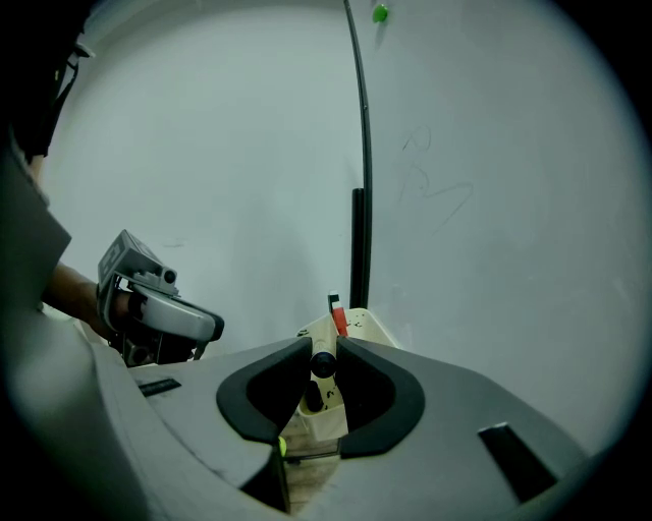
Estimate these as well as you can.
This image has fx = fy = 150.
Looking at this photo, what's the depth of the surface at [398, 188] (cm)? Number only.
12.5
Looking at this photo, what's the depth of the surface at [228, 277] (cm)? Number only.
57.1
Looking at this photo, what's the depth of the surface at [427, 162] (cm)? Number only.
8.7
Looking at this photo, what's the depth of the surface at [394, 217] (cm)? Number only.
13.8
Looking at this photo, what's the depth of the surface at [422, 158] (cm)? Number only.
9.1
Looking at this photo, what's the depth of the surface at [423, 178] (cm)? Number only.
9.4
